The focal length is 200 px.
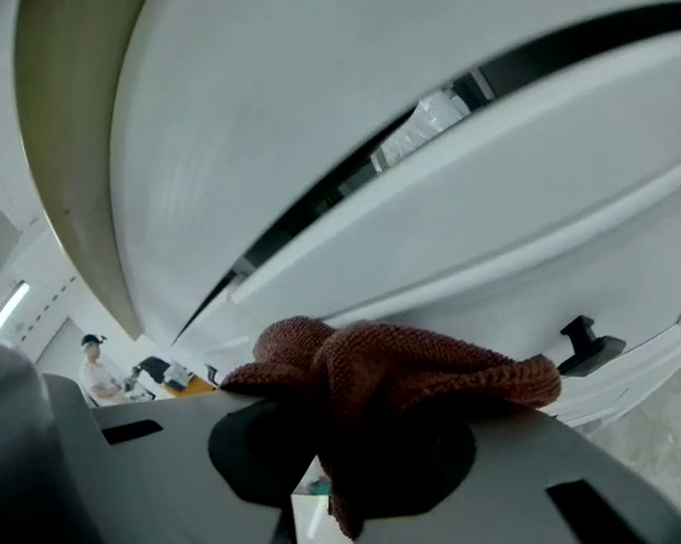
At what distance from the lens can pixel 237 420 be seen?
0.174 ft

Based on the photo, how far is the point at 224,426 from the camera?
4.8cm

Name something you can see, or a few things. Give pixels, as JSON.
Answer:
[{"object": "cloth", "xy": [396, 379]}]

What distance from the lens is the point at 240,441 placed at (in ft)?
0.144

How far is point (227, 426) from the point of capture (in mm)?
48

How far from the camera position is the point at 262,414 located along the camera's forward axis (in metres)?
0.060
